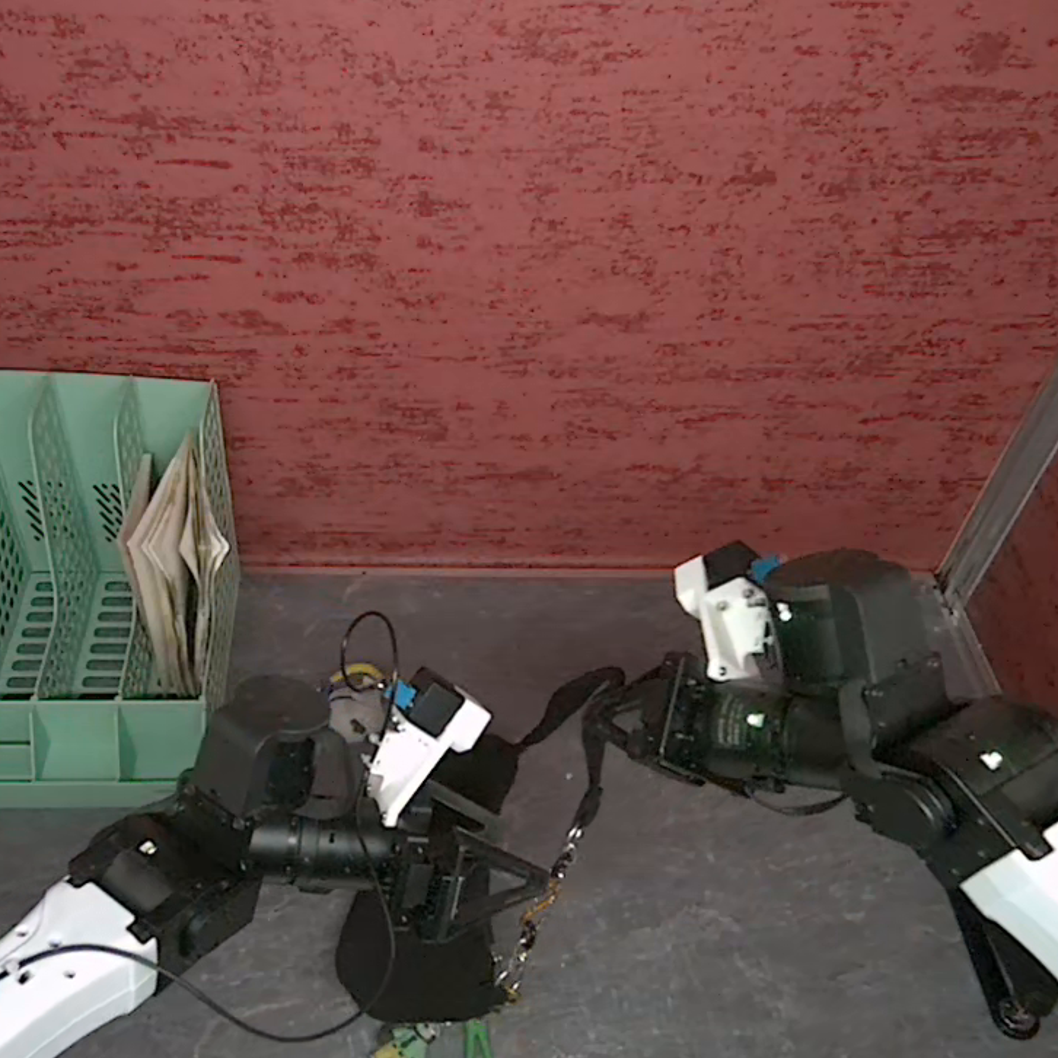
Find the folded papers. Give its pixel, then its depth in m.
(177, 544), 0.939 m
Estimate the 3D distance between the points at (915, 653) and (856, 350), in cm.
64.6
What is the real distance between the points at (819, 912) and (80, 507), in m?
0.85
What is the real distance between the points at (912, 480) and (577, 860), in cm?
71.4
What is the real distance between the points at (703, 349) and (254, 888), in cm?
73.2
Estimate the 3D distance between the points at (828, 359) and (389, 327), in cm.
43.7
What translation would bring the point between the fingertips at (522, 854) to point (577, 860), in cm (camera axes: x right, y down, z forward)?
4.3, 1.1, 4.0
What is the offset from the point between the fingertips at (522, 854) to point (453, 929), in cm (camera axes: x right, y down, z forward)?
-4.8, 3.3, -6.5
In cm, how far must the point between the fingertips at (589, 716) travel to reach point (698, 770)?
10.3
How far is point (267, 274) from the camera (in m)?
0.97
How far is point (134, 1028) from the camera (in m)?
0.90
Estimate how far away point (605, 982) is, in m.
0.93
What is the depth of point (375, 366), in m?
1.05
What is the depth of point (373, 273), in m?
0.97
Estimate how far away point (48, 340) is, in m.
1.03
